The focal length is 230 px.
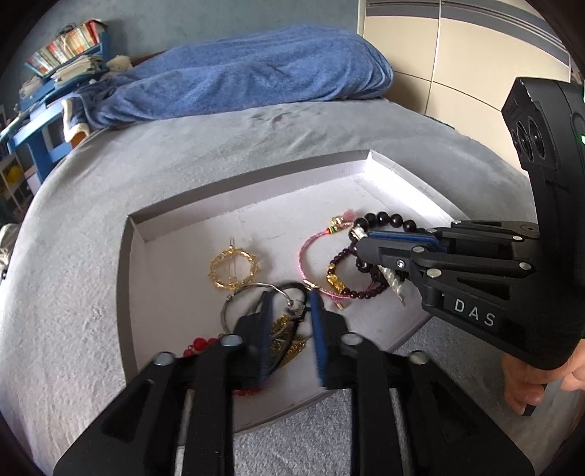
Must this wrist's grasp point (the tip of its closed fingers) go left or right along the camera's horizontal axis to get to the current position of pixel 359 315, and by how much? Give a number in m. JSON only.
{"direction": "right", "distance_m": 0.047}

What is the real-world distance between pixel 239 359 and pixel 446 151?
57.6cm

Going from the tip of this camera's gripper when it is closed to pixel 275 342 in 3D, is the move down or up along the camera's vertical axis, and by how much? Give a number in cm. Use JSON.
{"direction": "down", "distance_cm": 2.8}

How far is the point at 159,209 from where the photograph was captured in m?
0.181

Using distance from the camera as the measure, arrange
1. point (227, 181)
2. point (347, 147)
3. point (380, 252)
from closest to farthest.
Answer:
point (380, 252) < point (227, 181) < point (347, 147)

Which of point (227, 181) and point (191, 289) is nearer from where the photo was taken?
point (191, 289)

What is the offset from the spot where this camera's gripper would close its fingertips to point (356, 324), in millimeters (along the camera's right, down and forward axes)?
(43, 21, 11)

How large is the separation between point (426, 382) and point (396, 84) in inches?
72.05

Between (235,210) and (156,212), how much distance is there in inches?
3.15

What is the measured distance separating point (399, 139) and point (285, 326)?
1.594ft

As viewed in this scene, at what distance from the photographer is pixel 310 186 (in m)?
0.252

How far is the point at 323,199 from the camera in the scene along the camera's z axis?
0.779 feet

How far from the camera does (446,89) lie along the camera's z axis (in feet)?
2.936

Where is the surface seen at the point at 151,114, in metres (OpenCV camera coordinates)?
(-0.497, -0.449, 0.586)

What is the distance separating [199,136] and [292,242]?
1.210ft

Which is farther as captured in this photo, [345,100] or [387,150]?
[345,100]

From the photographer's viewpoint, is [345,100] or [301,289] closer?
[301,289]

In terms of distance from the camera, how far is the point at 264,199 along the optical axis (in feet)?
0.761

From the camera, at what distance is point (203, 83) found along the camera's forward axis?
0.610 metres

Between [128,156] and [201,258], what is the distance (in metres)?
0.393

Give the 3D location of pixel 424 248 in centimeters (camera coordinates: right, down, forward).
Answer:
(7.3, 0.4, 11.0)

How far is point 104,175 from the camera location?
311 millimetres

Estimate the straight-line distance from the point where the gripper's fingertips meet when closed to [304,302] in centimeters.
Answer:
2.5

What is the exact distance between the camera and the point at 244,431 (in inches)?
3.56

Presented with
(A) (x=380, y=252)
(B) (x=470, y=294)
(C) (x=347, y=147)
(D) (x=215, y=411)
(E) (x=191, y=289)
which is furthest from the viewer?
(C) (x=347, y=147)

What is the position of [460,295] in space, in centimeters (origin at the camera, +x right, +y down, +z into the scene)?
(6.4, 2.1, 6.7)

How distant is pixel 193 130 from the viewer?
449 mm
